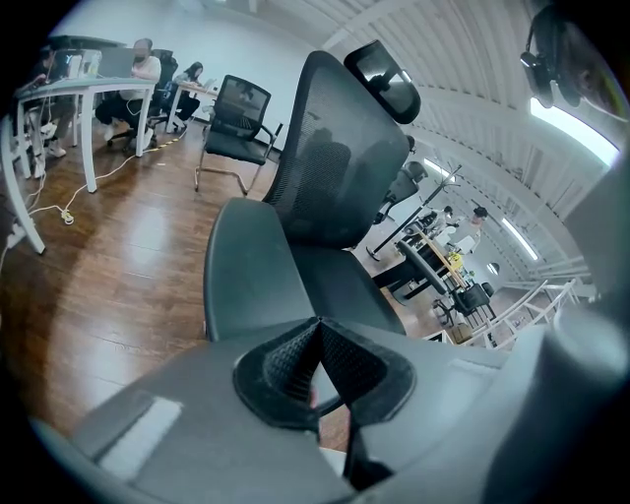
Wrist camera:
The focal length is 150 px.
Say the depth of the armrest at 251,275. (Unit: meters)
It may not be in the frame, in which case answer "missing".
0.113 meters
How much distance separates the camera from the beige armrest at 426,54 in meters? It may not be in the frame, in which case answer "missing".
missing
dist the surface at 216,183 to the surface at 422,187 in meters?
4.663 meters
